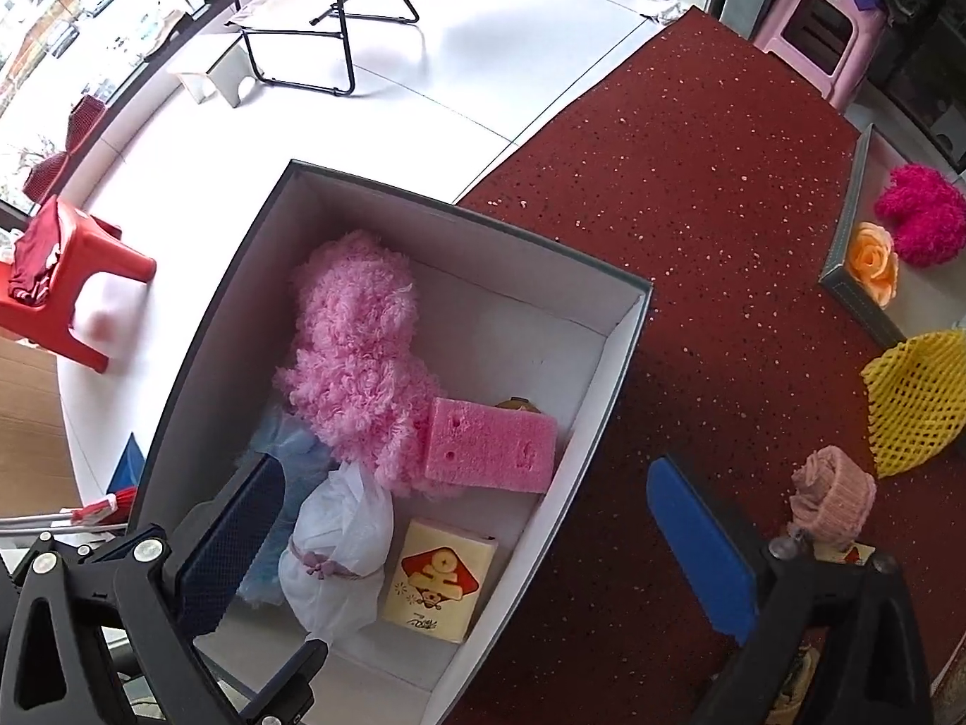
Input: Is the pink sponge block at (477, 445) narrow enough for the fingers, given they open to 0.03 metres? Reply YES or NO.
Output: NO
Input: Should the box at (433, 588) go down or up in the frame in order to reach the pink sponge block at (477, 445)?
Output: up
